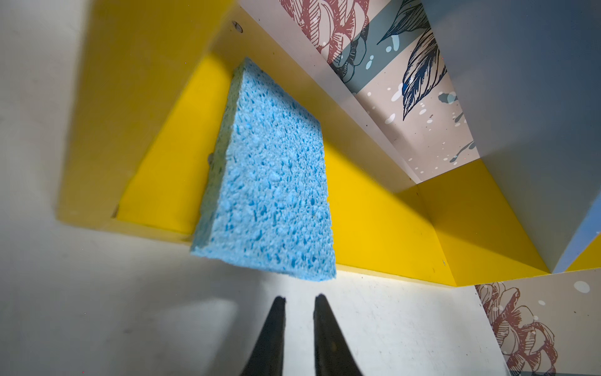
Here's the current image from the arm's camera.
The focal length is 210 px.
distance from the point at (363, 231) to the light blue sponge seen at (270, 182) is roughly 12.2 centimetres
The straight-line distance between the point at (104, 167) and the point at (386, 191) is 29.3 centimetres.
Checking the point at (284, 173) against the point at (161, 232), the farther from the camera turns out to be the point at (284, 173).
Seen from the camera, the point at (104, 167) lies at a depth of 4.8 centimetres.
